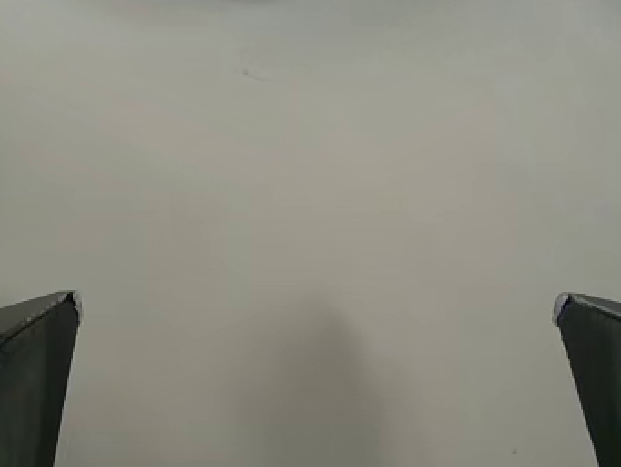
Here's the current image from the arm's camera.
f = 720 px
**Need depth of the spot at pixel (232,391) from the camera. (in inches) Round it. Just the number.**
5

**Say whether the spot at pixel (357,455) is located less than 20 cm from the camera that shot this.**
yes

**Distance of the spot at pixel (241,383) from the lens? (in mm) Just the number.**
128

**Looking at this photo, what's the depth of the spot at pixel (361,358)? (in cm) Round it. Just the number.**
14

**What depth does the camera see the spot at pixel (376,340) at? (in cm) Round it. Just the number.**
14

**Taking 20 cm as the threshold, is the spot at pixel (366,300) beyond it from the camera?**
no

